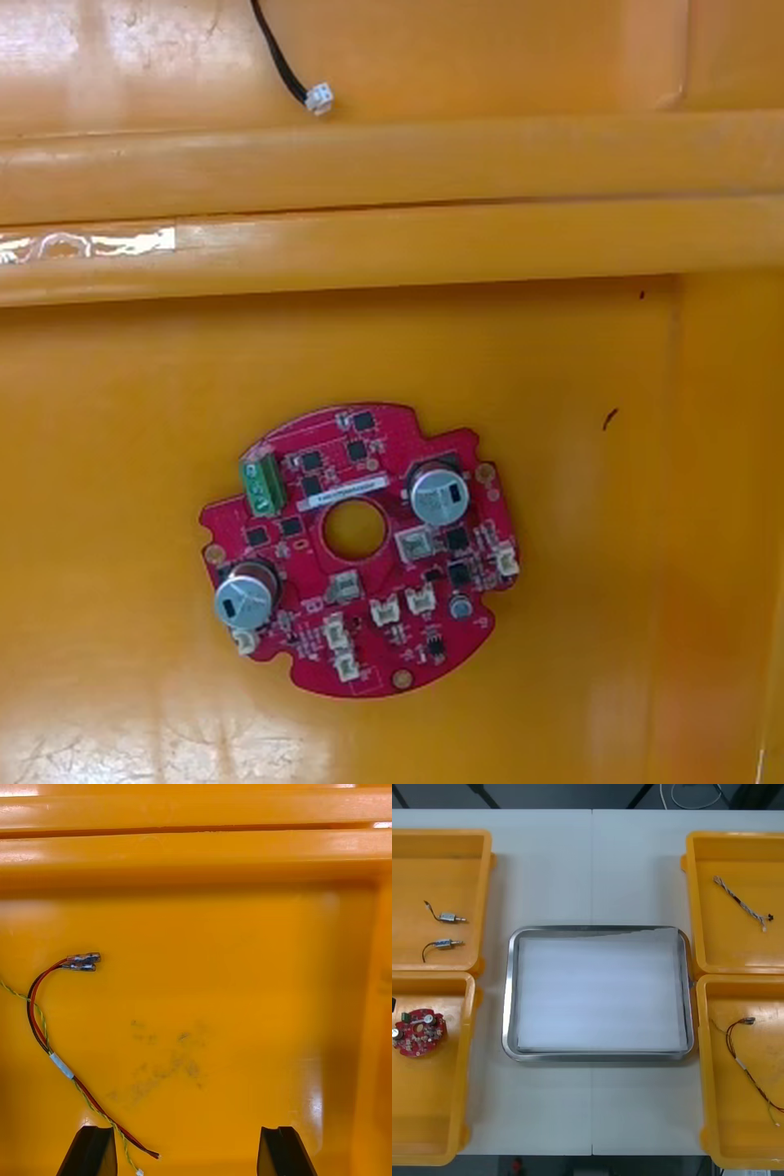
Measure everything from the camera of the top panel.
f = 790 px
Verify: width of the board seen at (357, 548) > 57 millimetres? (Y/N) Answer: Y.
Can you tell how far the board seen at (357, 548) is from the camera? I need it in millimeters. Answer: Looks like 240 millimetres.
